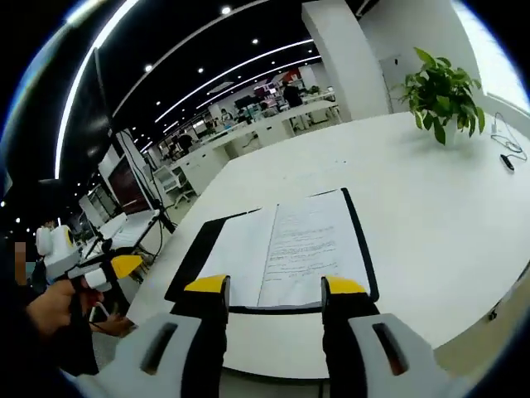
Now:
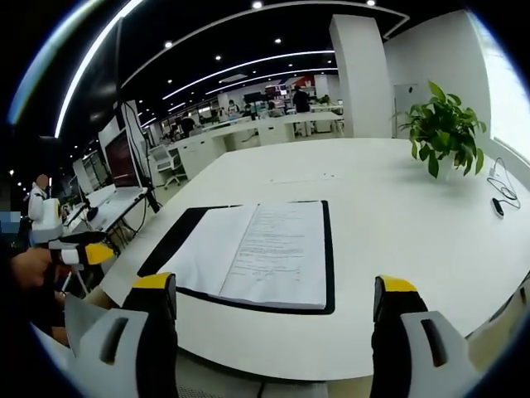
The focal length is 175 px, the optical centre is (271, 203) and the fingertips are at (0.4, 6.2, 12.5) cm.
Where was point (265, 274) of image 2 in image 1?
[302, 274]
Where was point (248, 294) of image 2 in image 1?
[288, 299]
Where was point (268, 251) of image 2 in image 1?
[300, 250]
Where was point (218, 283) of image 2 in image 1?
[254, 294]
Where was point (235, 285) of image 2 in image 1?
[273, 292]
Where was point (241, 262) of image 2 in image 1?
[274, 267]
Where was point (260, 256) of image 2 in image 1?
[292, 257]
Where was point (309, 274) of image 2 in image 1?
[347, 266]
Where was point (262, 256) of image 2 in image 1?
[294, 257]
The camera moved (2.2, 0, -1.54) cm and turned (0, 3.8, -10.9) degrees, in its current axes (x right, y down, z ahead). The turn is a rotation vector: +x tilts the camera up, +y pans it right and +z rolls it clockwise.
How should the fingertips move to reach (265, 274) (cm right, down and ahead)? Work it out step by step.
Same point in image 1: (302, 274)
Lens distortion: too large to triangulate
Depth by eye: about 30.2 cm
Right of the camera: about -1.2 cm
Down from the camera: about 12.9 cm
Offset = (right, down, depth) - fingertips = (-1.2, 12.9, 30.2) - (0.4, 6.2, 12.5) = (-1.6, 6.7, 17.7) cm
Would closing now pinch that exact spot? no
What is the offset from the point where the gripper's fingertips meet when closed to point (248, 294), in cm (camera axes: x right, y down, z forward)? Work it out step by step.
Same point in image 1: (288, 299)
Lens distortion: too large to triangulate
Depth by eye: about 26.9 cm
Right of the camera: about -4.1 cm
Down from the camera: about 15.6 cm
Offset = (right, down, depth) - fingertips = (-4.1, 15.6, 26.9) - (0.4, 6.2, 12.5) = (-4.5, 9.4, 14.4) cm
Would closing now pinch that exact spot? no
